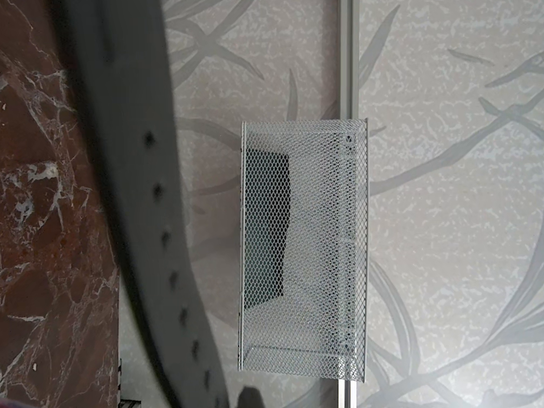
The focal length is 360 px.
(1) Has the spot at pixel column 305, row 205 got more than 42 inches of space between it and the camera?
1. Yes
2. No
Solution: 2.
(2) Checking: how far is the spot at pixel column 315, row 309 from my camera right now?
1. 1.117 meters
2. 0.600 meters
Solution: 2.
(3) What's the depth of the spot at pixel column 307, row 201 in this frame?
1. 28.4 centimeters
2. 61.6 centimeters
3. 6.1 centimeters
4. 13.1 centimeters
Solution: 2.
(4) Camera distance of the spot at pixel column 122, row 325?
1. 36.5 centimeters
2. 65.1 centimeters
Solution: 2.
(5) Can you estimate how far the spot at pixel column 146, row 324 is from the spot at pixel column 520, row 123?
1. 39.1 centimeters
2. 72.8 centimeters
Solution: 2.
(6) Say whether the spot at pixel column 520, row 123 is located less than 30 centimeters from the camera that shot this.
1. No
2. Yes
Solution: 1.
